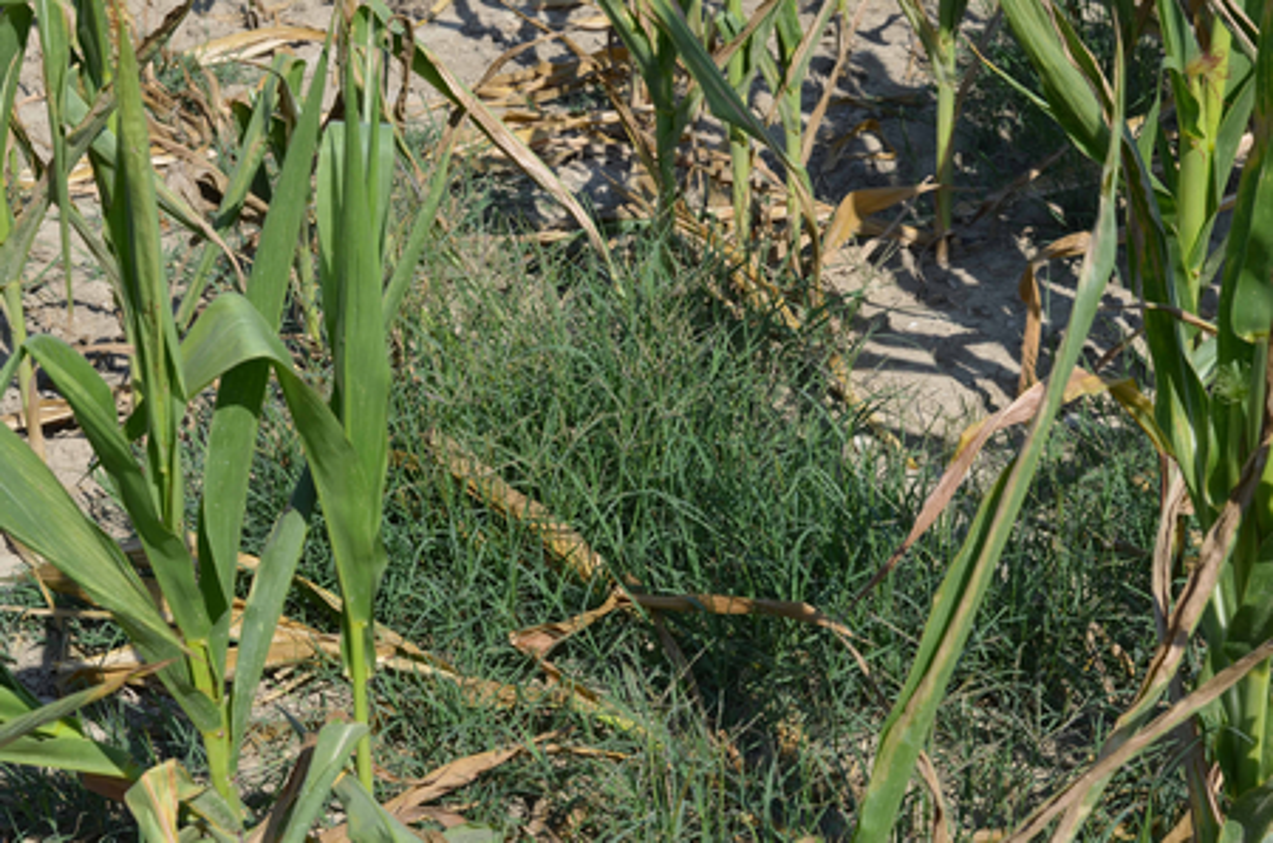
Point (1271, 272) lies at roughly 1.42 meters from the camera.
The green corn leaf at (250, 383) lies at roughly 1.48 meters from the camera.
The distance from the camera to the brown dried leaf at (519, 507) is 2.09 meters.
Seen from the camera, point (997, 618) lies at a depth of 1.91 meters.
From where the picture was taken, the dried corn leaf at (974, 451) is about 1.41 meters away.
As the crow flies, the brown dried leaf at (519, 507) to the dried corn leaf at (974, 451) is 0.78 meters.
